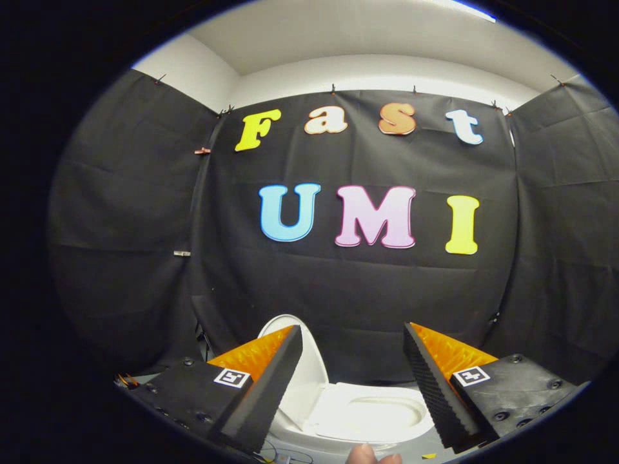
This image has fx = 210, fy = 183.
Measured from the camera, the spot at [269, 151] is 113.5 centimeters away.
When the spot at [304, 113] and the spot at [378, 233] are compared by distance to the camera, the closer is the spot at [378, 233].
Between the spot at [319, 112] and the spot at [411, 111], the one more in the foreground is the spot at [411, 111].
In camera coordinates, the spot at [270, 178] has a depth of 112.2 centimeters.
